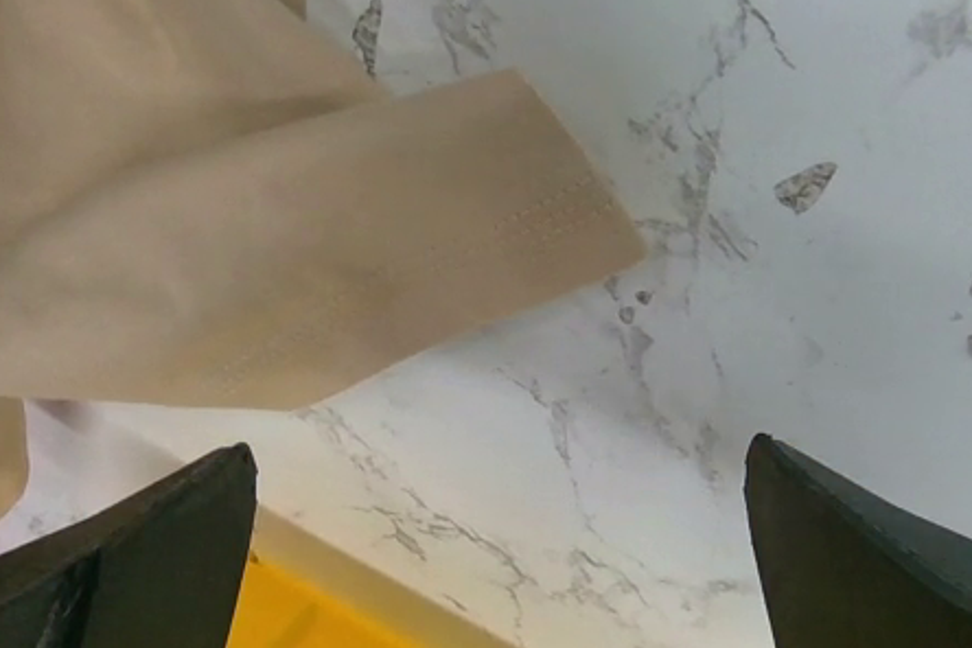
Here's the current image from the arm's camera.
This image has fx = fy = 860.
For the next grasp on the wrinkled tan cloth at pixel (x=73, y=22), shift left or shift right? left
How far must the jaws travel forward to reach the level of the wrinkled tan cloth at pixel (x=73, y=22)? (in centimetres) 10.9 centimeters
